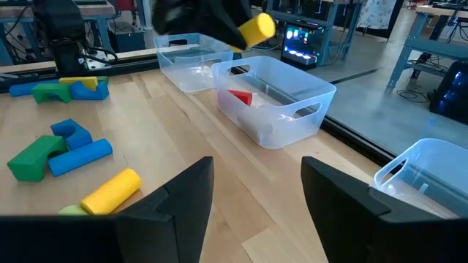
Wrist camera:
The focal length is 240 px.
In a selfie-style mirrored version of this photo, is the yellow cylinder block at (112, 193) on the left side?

No

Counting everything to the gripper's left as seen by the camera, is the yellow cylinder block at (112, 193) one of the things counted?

Yes

